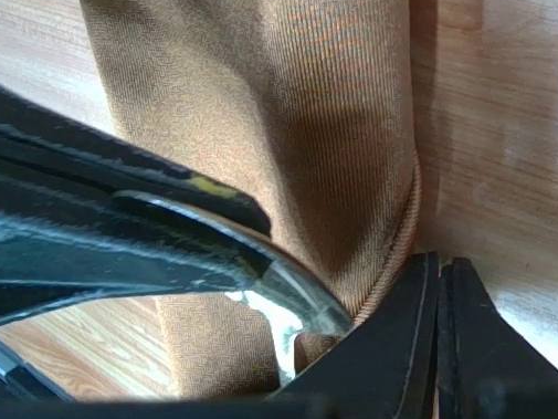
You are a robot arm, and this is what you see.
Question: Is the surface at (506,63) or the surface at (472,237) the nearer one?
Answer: The surface at (506,63).

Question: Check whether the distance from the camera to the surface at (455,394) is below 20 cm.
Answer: Yes.

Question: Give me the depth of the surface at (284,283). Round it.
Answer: About 13 cm.

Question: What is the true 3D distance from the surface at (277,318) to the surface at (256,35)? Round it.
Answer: About 5 cm.

